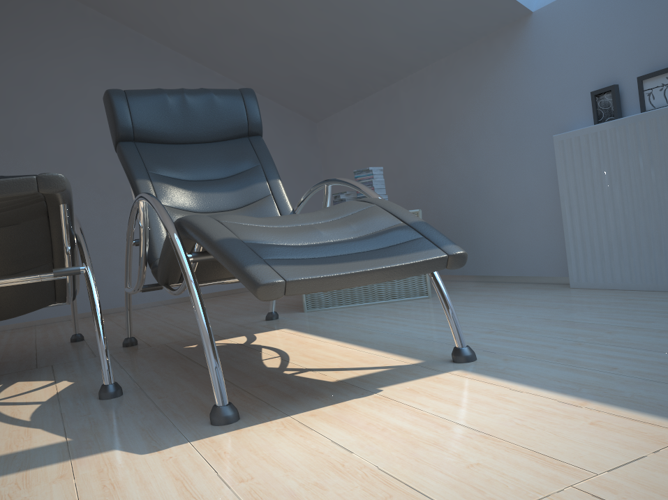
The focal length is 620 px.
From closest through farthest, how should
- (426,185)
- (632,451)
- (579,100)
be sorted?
(632,451)
(579,100)
(426,185)

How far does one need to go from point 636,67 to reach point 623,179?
522 mm

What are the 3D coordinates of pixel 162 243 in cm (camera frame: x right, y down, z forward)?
(-70, -3, 253)

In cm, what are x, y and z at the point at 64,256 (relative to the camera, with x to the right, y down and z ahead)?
(-96, 2, 222)

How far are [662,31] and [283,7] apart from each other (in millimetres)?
2379

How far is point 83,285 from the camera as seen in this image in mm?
5026

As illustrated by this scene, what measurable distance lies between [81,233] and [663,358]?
2.01 metres

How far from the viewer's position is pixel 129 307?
2994 millimetres

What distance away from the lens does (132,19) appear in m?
5.06

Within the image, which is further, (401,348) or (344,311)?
(344,311)

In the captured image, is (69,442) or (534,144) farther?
(534,144)

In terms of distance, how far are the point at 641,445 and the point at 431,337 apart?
125 centimetres

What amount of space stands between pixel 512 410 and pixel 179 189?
6.16ft

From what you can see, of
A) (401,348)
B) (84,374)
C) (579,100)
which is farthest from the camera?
(579,100)

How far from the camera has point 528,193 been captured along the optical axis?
3564 mm

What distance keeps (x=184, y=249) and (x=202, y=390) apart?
467 millimetres

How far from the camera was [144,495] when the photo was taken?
1158 millimetres

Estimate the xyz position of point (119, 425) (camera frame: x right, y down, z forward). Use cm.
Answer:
(-57, 47, 166)

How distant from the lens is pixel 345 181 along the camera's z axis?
2.44 metres

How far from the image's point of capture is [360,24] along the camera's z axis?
159 inches

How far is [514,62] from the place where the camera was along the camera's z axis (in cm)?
354

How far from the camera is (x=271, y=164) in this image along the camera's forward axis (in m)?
3.00

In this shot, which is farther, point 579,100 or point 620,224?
point 579,100
